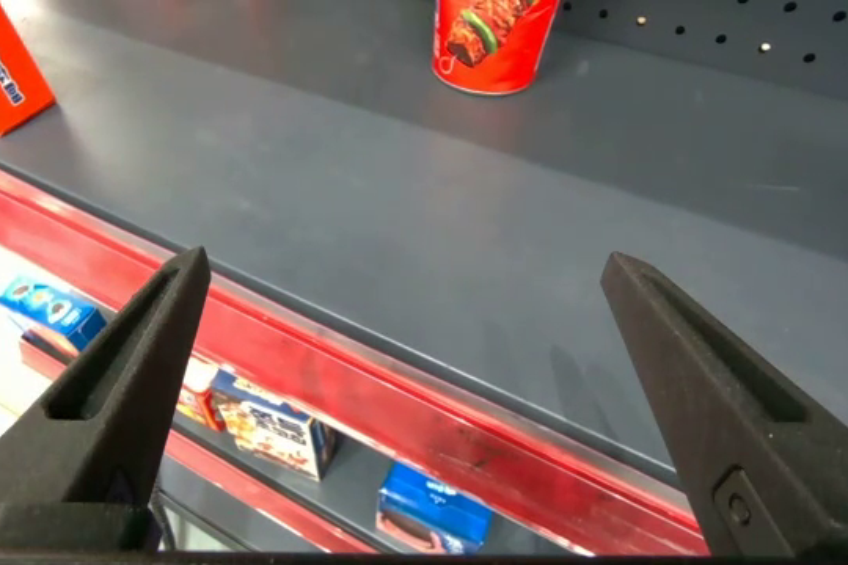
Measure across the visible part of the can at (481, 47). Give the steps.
Physical size ≈ 6.7 cm
Endpoints: (434, 47), (542, 47)
Apparent size = 542 - 434 = 108 px
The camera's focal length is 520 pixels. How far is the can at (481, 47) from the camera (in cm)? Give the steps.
Depth = focal length * physical size / apparent size = 520 * 6.7 / 108 = 32.3 cm
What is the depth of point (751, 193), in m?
0.285
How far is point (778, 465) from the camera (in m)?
0.070
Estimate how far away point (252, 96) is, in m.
0.325
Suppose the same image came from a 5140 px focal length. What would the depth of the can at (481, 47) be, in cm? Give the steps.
Depth = focal length * physical size / apparent size = 5140 * 6.7 / 108 = 318.9 cm
